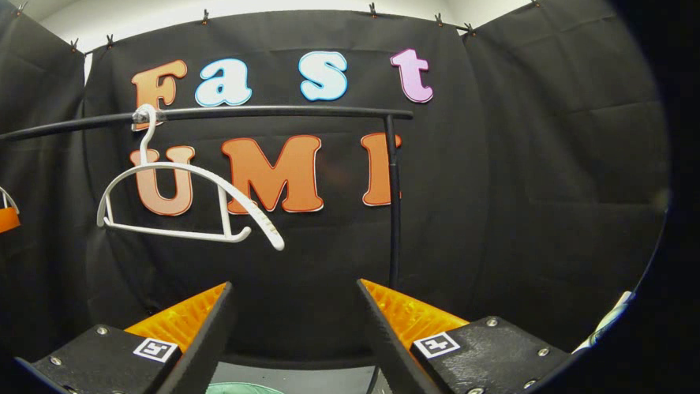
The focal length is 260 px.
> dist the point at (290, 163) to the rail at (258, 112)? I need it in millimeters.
In the real scene, the point at (290, 163) and the rail at (258, 112) are separated by 556 mm, point to point.
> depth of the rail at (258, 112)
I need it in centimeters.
The rail at (258, 112) sits 35 cm from the camera.
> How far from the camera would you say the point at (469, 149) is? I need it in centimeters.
The camera sees the point at (469, 149) at a depth of 111 cm.
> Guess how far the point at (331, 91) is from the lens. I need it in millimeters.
Seen from the camera, the point at (331, 91) lies at a depth of 944 mm.
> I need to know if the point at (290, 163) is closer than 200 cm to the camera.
yes
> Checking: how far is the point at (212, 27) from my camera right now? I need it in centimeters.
The estimated depth of the point at (212, 27) from the camera is 77 cm.
